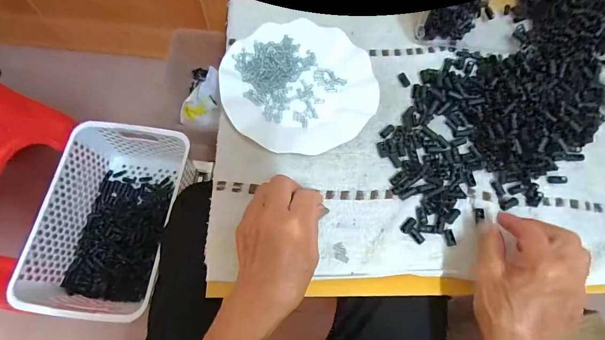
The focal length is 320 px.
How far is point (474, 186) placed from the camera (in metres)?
0.38

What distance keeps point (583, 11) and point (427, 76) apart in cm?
23.9

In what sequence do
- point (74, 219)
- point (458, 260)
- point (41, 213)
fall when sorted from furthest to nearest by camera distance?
point (74, 219), point (41, 213), point (458, 260)

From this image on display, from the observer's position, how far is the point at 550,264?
0.27 meters

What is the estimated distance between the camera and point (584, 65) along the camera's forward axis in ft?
1.35

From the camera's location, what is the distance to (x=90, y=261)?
57.5 cm

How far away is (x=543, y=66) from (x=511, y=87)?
5.7 centimetres

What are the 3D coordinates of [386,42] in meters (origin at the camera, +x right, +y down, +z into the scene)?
(0.116, -0.177, 0.451)

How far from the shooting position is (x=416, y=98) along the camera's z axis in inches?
16.20

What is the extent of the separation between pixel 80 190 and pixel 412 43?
0.61 metres

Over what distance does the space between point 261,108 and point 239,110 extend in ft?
0.09

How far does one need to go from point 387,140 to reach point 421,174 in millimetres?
55

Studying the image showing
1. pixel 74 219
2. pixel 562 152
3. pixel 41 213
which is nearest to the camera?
pixel 562 152

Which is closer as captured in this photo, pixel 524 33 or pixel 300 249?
pixel 300 249

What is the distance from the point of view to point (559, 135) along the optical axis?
38.3 cm

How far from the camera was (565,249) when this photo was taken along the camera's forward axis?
28.1 cm

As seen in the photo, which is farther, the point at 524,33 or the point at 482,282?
the point at 524,33

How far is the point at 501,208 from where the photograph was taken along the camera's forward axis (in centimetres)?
37.0

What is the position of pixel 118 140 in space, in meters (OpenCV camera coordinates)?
(-0.349, -0.055, 0.617)

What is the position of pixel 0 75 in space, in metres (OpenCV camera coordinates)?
(-0.971, -0.303, 1.042)

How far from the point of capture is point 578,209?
37.5 cm

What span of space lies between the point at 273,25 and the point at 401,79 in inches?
7.03

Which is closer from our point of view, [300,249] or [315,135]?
[300,249]
